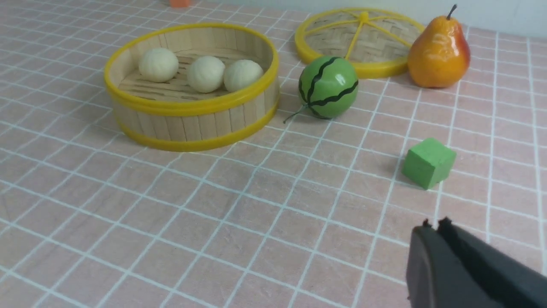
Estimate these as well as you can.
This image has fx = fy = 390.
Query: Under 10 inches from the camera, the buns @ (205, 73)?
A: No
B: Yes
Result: A: No
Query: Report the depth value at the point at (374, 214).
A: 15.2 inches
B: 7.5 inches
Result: A: 15.2 inches
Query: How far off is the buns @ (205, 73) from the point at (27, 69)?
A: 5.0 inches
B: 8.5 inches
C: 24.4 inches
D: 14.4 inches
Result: D: 14.4 inches
